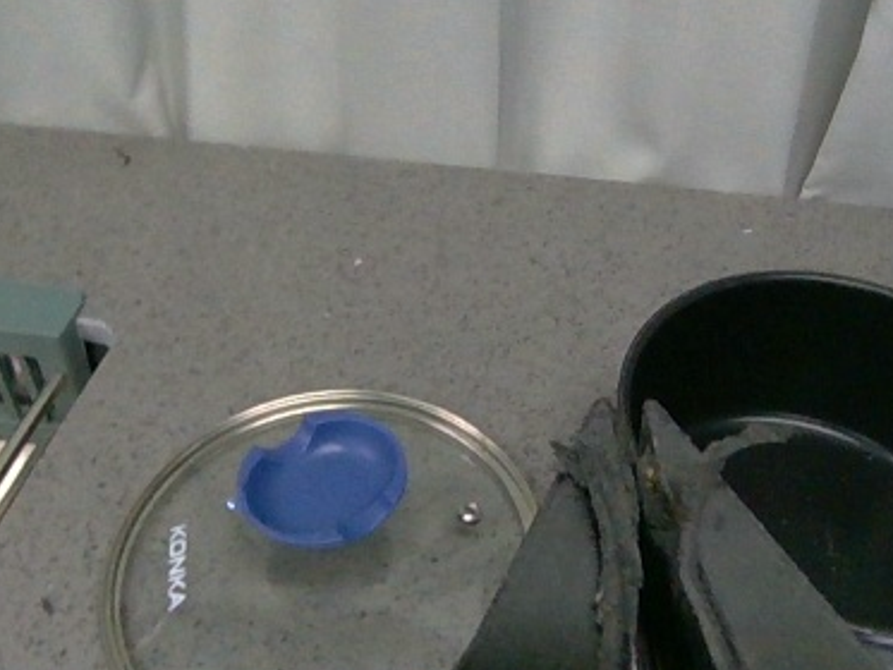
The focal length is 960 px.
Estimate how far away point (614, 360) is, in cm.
49.0
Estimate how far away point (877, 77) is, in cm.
55.4
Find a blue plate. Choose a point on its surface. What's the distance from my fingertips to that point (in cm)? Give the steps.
Where the fingertips would meet: pixel (622, 430), depth ≈ 10.2 cm
Blue plate: pixel (317, 491), depth ≈ 35.0 cm
Ahead = object depth − fingertip depth = 35.0 − 10.2 = 24.8 cm
Right of the fingertips ≈ -8.7 cm
Down from the fingertips ≈ 6.8 cm
Distance = √(ahead² + right² + down²) = √(24.8² + (-8.7)² + 6.8²) = 27.1 cm
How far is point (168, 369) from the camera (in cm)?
46.9
